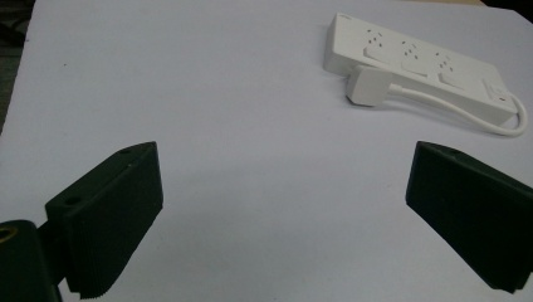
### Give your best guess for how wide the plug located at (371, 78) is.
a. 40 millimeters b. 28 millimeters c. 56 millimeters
a. 40 millimeters

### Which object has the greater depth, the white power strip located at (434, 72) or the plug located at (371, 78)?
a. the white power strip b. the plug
a. the white power strip

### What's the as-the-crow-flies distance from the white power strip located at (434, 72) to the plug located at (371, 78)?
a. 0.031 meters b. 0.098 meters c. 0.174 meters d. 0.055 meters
b. 0.098 meters

